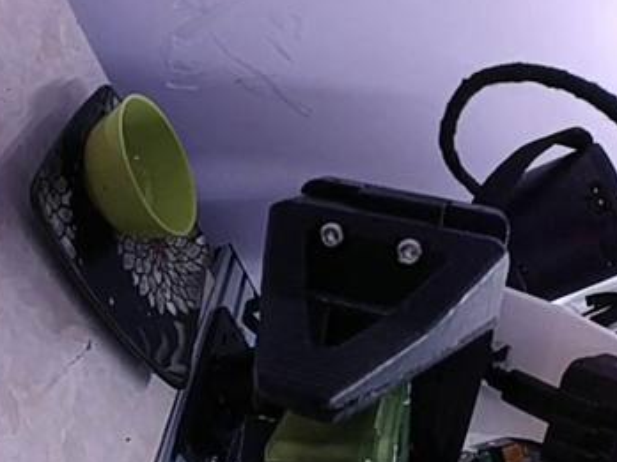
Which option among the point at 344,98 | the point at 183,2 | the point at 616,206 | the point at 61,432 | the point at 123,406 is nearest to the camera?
the point at 616,206

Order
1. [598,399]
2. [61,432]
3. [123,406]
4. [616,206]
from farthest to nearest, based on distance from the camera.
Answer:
[123,406], [61,432], [616,206], [598,399]

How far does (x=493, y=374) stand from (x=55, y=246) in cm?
27.3

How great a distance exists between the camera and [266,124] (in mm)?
670

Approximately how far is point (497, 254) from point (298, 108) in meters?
0.526

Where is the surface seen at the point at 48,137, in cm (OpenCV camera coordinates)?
(-19.1, -7.0, 43.2)

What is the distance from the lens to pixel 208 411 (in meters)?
0.503

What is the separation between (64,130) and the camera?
412mm

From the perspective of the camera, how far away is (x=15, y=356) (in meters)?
0.319

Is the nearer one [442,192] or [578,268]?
[578,268]

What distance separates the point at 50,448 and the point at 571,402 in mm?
281

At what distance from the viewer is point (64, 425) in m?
0.339

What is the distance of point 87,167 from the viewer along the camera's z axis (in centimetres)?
42.4

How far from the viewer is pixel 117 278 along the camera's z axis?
44.4 cm

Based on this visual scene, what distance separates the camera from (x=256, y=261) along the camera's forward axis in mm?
742

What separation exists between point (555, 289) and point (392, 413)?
6.00 inches

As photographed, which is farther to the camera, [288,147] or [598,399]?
[288,147]

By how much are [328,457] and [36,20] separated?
47.5 centimetres

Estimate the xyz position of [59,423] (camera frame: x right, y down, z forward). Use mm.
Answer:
(-145, 113, 335)

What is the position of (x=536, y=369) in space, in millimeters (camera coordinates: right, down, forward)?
(70, 42, 180)

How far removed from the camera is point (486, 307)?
152mm

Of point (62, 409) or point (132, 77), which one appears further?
point (132, 77)

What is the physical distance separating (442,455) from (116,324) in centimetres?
28.4
